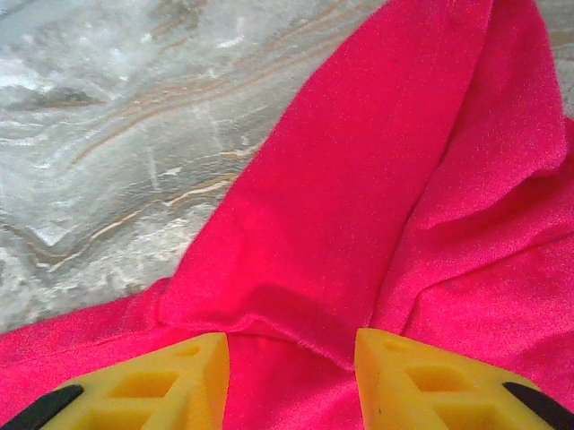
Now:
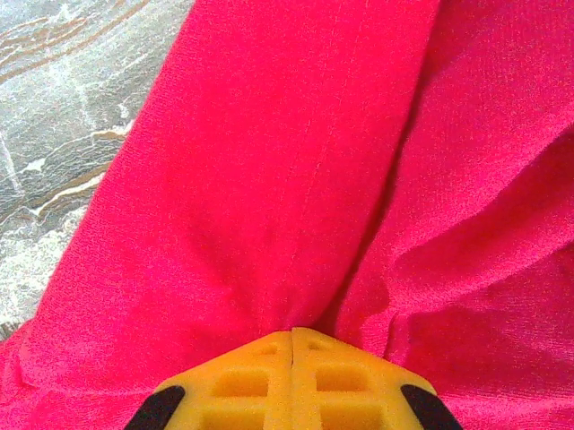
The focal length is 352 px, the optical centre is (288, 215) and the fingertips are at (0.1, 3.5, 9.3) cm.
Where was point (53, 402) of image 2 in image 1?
[177, 335]
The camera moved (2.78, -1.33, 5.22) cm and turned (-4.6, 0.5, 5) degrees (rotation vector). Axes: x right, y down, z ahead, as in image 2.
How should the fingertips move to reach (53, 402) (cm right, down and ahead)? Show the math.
Same point in image 1: (177, 335)
Lens distortion: small
Without the rotation = (177, 335) rotated by (4.6, -0.5, -5) degrees = (186, 314)
Shift in x = 186 - 53 = 133 px
Pixels from centre = 186 - 288 = -102 px
Depth = (focal length * move right - pixels from centre * move ahead) / shift = (352 * 2.78 - (-102) * 5.22) / 133 = (978.56 - (-532.44)) / 133 = 1511 / 133 = 11.4 cm
Right of the camera ≈ -7.7 cm
Down from the camera ≈ 6.2 cm
From the fingertips = (right, down, depth) - fingertips = (-7.7, 6.2, 11.4) - (0.1, 3.5, 9.3) = (-7.8, 2.7, 2.1) cm
Would closing now pinch that exact spot? no
